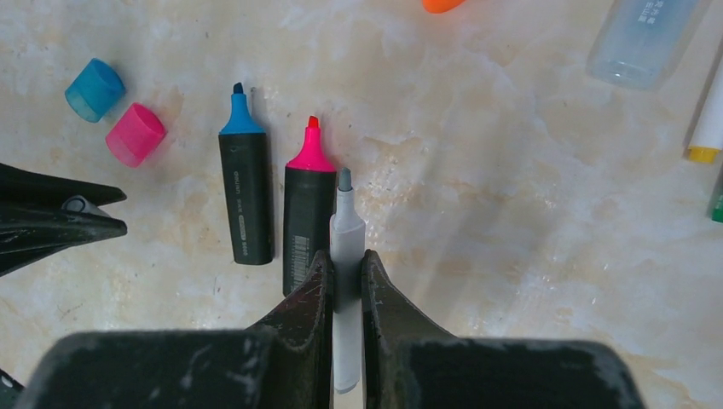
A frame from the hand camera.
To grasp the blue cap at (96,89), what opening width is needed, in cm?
3.5 cm

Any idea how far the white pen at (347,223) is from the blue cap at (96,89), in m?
0.203 m

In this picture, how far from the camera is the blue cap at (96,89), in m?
0.223 m

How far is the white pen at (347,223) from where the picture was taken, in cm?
12.1 cm

